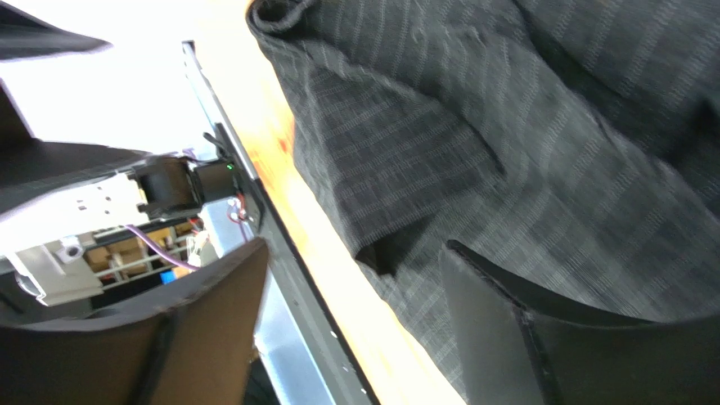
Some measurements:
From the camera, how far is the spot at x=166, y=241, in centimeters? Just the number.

486.4

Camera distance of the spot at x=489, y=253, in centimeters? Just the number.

16.9

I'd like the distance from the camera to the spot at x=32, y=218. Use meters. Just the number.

0.432

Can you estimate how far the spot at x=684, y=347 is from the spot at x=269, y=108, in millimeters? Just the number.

420

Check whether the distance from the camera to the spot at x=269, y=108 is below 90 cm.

yes

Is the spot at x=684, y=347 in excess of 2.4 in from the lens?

no

